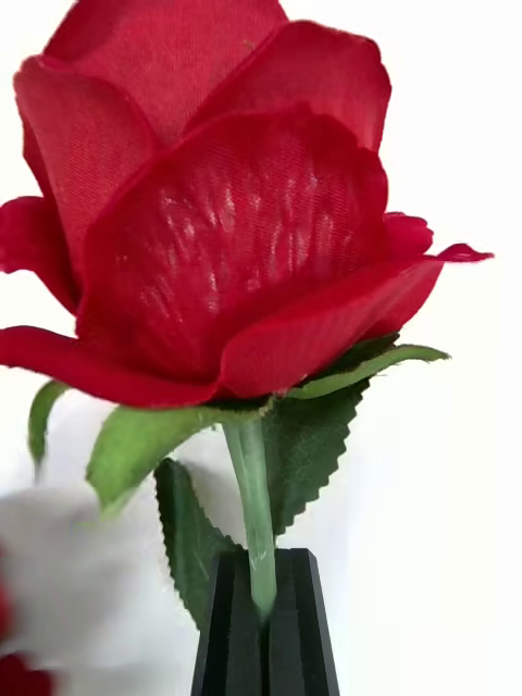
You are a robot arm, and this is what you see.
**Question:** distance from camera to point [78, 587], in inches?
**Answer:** 4.9 inches

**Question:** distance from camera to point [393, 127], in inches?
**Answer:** 5.4 inches

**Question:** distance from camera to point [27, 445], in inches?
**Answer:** 5.2 inches

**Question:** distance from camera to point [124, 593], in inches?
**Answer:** 5.0 inches

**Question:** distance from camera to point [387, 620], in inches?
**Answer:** 4.8 inches

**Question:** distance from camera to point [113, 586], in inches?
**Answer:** 5.0 inches

